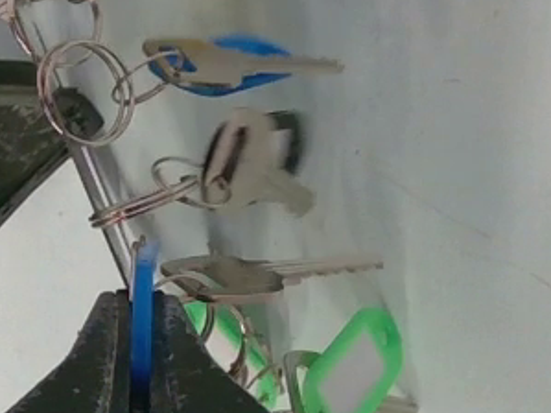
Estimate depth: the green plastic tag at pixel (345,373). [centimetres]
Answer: It's roughly 23.0 centimetres from the lens.
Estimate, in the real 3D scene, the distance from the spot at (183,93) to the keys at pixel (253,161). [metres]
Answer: I get 0.042 metres.
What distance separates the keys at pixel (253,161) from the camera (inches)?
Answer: Its depth is about 8.9 inches.
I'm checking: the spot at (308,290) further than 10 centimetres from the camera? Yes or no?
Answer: Yes
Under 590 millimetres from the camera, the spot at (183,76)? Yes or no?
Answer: Yes
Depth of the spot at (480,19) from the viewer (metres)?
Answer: It's 0.209 metres away.
